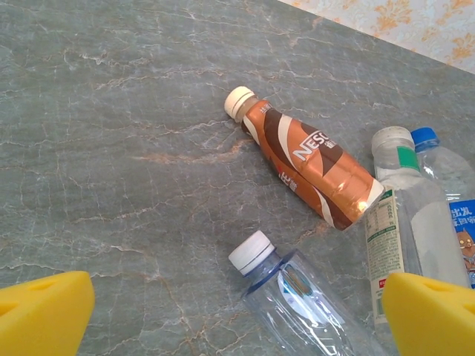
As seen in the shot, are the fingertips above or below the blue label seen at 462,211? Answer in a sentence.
The fingertips appear below the blue label seen at 462,211 in the shot.

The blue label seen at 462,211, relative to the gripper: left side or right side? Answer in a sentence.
That's right.

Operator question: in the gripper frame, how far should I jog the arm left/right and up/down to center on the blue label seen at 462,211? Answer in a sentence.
It's 8.4 inches to the right and 2.9 inches down in the gripper's frame.

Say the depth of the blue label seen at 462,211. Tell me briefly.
10.7 inches, roughly.

